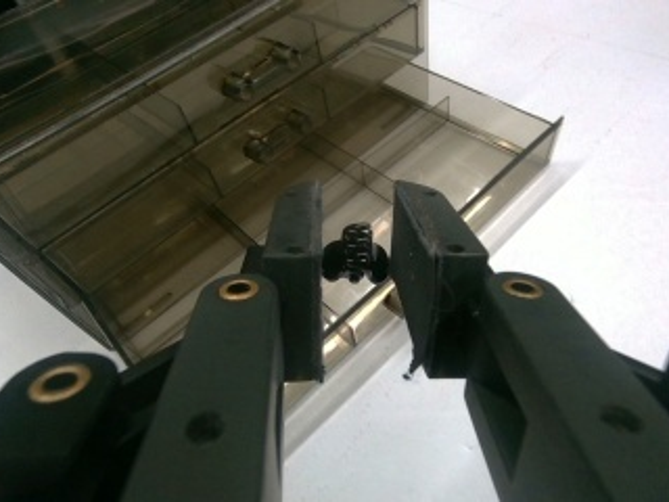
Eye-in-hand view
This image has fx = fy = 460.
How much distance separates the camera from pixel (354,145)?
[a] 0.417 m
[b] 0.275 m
b
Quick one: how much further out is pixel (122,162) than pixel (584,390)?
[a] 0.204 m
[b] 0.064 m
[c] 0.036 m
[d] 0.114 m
d
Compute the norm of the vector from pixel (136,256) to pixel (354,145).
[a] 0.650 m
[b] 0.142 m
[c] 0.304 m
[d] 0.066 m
b
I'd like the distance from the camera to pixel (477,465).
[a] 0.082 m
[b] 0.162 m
b
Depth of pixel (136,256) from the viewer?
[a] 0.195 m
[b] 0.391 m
a
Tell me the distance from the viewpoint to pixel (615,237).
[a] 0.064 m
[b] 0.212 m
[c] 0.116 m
b
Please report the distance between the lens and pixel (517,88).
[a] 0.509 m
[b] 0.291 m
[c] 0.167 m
b
